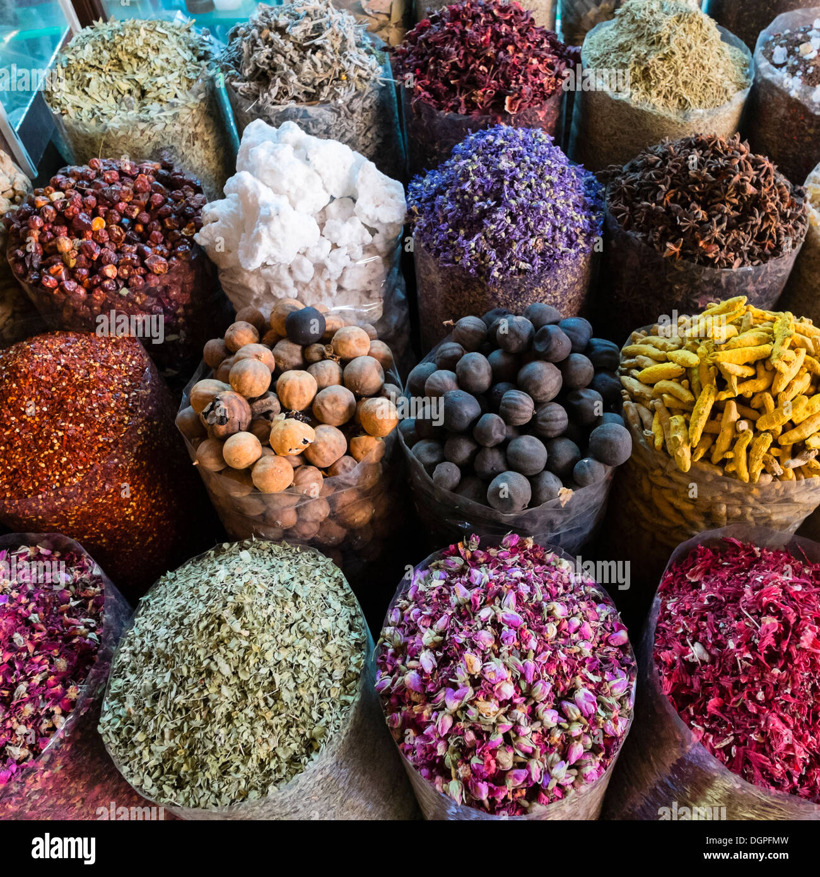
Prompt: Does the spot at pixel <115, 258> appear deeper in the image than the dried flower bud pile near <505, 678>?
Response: yes

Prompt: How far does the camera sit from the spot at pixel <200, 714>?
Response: 73 cm

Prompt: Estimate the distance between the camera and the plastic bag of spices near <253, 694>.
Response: 74 cm

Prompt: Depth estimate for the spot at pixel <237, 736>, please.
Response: 72 cm

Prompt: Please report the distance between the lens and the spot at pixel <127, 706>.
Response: 75 cm

